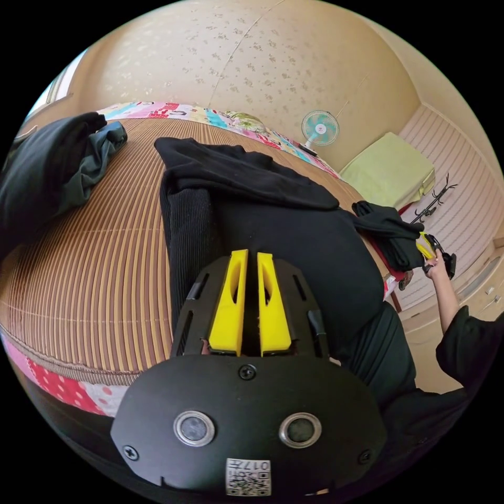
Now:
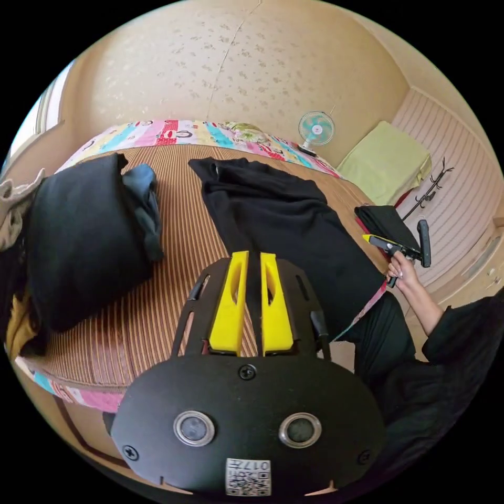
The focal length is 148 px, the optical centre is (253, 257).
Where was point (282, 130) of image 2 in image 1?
[285, 127]
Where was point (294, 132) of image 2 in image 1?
[297, 130]
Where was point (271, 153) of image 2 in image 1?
[267, 142]
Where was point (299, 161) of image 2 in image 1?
[296, 154]
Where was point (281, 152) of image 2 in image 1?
[279, 143]
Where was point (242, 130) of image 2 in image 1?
[242, 118]
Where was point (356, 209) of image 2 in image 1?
[353, 205]
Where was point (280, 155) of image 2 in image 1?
[276, 145]
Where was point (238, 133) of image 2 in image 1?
[236, 120]
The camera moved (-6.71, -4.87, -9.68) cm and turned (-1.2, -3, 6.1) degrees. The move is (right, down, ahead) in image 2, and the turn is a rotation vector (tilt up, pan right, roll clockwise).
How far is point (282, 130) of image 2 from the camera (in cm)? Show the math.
Match in image 1: (285, 127)
Lens distortion: too large to triangulate
Depth ≈ 116.3 cm
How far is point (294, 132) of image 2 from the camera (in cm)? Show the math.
Match in image 1: (297, 130)
Lens distortion: too large to triangulate
Depth ≈ 120.4 cm
